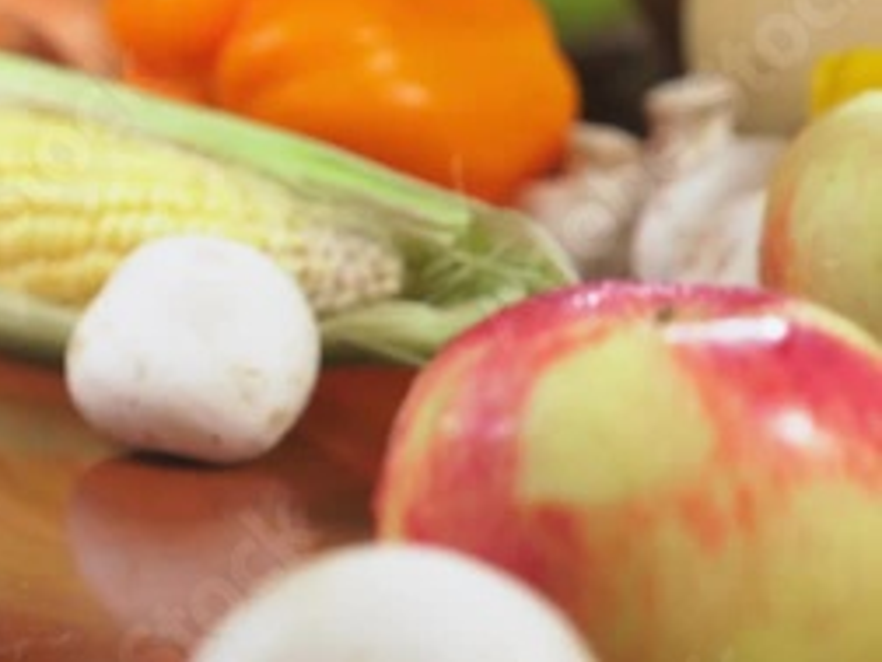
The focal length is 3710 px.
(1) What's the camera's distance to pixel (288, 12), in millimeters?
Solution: About 796 millimeters.
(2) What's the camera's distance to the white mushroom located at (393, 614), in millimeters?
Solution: I'd say 499 millimeters.
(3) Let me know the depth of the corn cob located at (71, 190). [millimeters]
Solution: 728 millimeters, roughly.
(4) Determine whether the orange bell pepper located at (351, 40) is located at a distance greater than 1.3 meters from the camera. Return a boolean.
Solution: false
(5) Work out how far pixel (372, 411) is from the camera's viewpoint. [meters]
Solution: Roughly 0.706 meters from the viewpoint.
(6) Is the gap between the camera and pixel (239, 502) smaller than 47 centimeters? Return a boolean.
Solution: false
